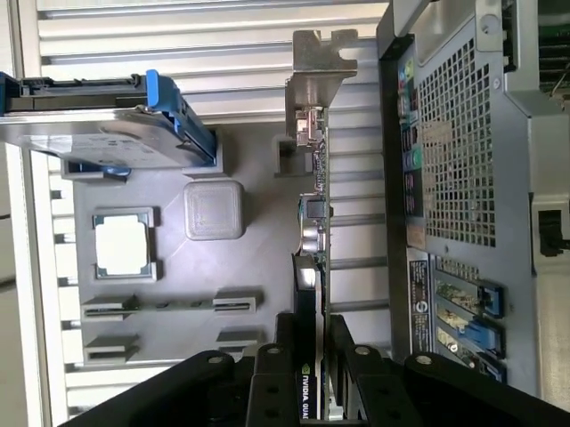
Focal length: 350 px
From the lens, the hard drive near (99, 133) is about 18.8 cm away.
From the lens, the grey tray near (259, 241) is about 31.3 cm away.
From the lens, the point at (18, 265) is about 31.4 cm away.
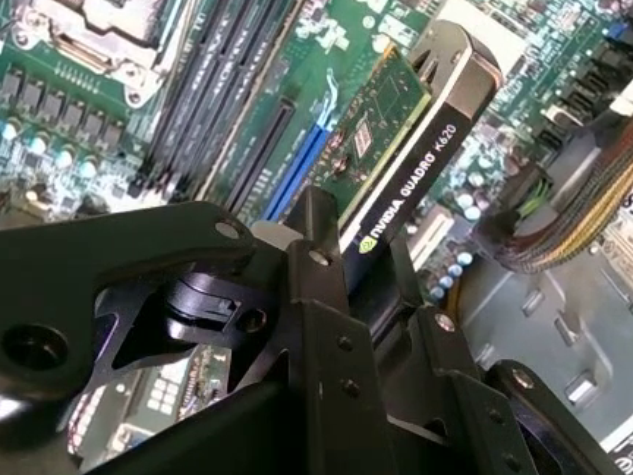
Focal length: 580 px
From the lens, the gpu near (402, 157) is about 12.9 cm away.
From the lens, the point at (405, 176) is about 13.1 cm away.
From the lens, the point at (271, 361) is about 9.7 cm away.
